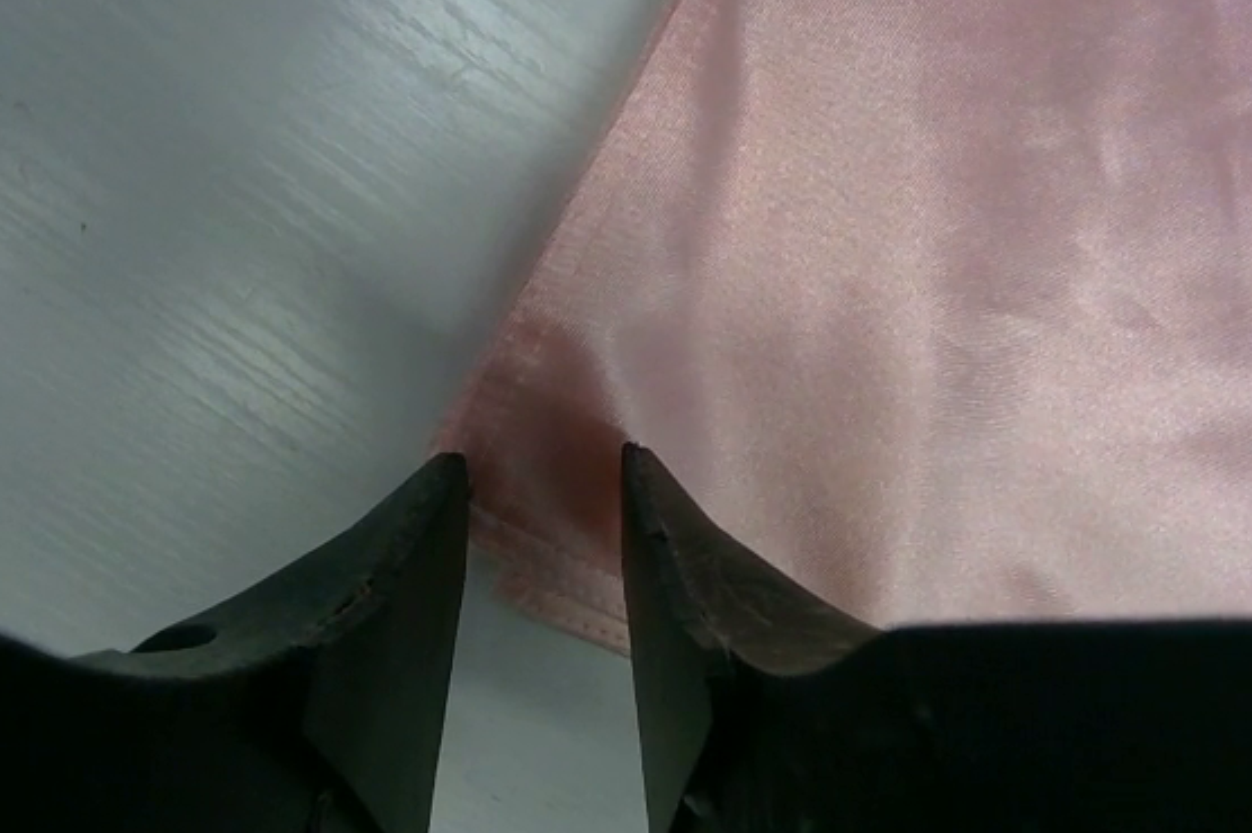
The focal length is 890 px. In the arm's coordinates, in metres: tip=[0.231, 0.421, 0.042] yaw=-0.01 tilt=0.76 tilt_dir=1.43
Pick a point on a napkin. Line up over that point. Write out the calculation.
Napkin: pixel (931, 217)
Going straight down, the gripper lands at: (538, 457)
Offset right in the picture ≈ 0.071 m
Offset up in the picture ≈ 0.042 m
Picture right, in the arm's axes = (cos(yaw), sin(yaw)) = (cos(-0.01), sin(-0.01)) = (1.000, -0.010)
Picture up, in the arm's axes = (-sin(yaw), cos(yaw)) = (0.010, 1.000)
Move = offset right × picture right + offset up × picture up = 0.071 × (1.000, -0.010) + 0.042 × (0.010, 1.000) = (0.071, 0.041) m
Target = tip + move = (0.231, 0.421) + (0.071, 0.041) = (0.302, 0.462) m
Distance to move = √(0.071² + 0.041²) = 0.082 m
Lined up before the move (within 0.02 m)? 0.082 ≥ 0.02, so no
